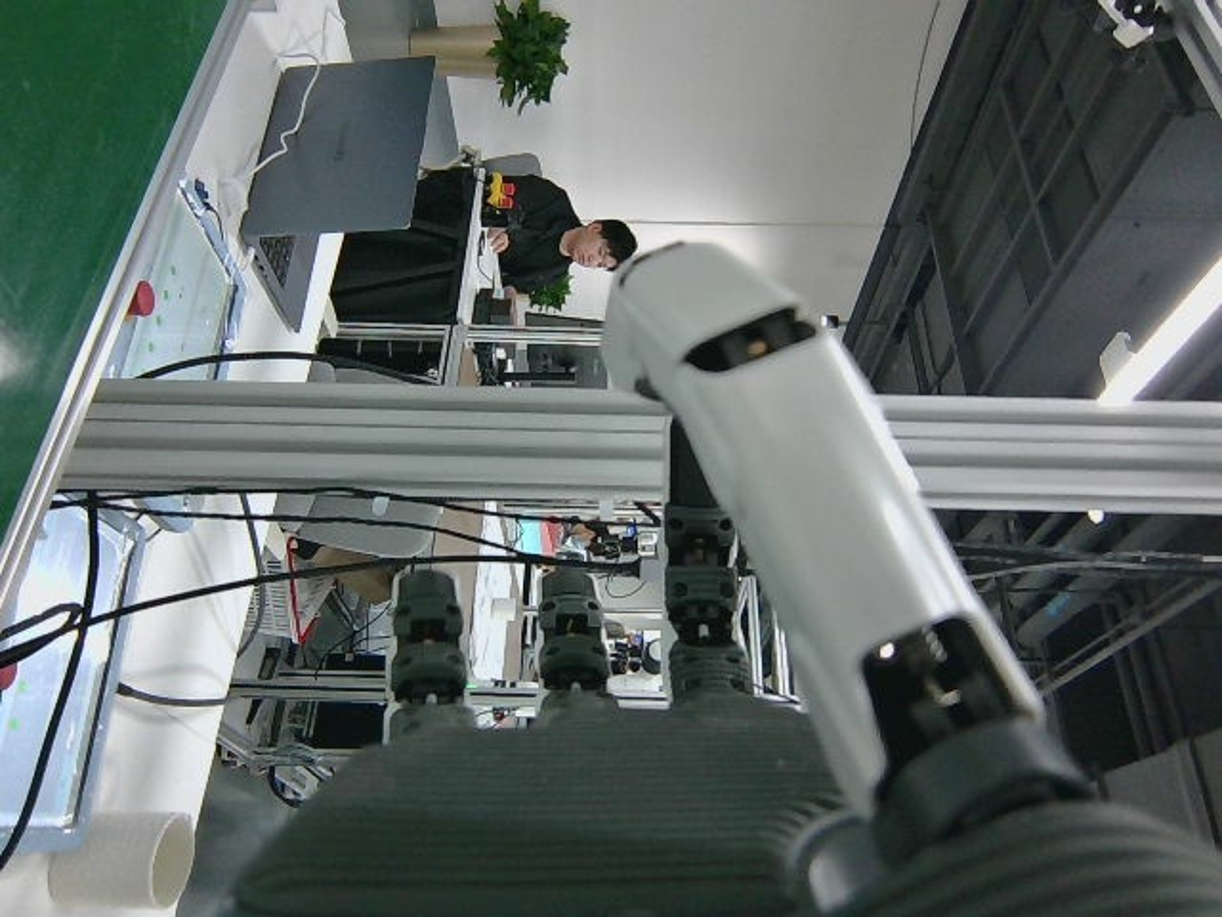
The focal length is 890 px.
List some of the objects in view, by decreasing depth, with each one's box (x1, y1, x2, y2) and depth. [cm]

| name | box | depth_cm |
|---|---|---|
| gray laptop | [241, 57, 433, 331] | 111.8 |
| white tape roll | [48, 812, 195, 909] | 74.5 |
| aluminum profile beam | [61, 380, 1222, 514] | 48.0 |
| green board | [0, 0, 225, 537] | 34.9 |

